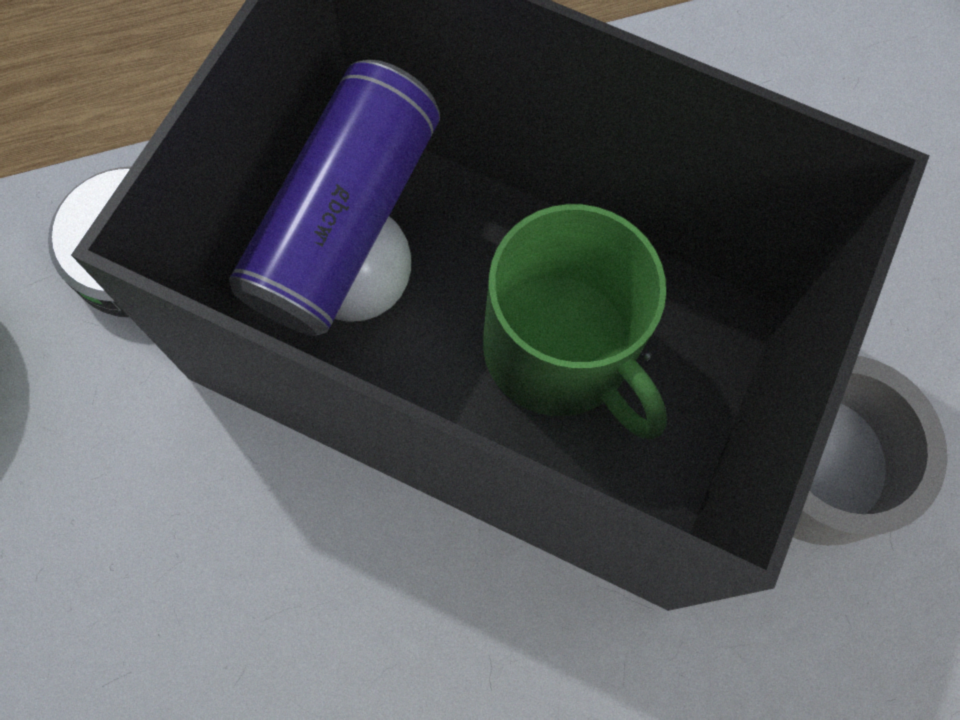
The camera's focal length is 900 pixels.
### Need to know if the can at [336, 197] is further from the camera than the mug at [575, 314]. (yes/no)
no

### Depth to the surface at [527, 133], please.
50.1 centimeters from the camera.

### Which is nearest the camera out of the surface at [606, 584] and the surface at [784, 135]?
The surface at [784, 135] is closer to the camera.

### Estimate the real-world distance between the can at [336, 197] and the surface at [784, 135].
Estimated: 20.8 centimeters.

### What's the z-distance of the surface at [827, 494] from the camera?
Approximately 51.1 centimeters.

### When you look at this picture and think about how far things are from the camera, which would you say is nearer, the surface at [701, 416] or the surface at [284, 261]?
Pretty sure it's the surface at [284, 261].

